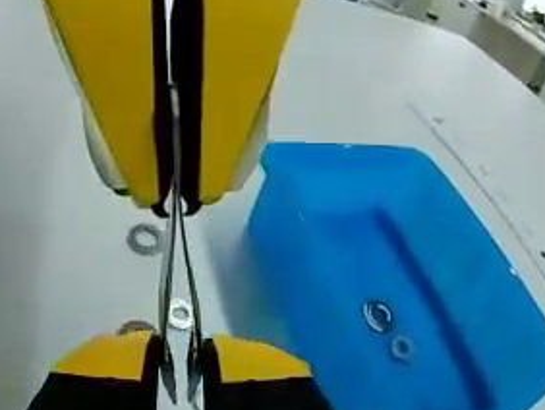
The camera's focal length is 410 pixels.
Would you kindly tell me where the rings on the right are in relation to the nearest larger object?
The two rings on the right are inside the blue bin.
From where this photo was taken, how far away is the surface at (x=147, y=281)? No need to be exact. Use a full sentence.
Along the camera's viewing axis, the surface at (x=147, y=281) is 7 in out.
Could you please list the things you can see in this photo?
The photo shows a yellow and black gripper holding metal tweezers, a blue bin, and several round metal rings on a white surface.
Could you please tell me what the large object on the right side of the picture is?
It is a blue plastic bin.
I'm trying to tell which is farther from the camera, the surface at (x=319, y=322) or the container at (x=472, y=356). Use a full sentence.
Of the surface at (x=319, y=322) and the container at (x=472, y=356), the one sitting further away is the container at (x=472, y=356).
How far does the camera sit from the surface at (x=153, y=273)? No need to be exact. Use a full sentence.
The surface at (x=153, y=273) sits 7 in from the camera.
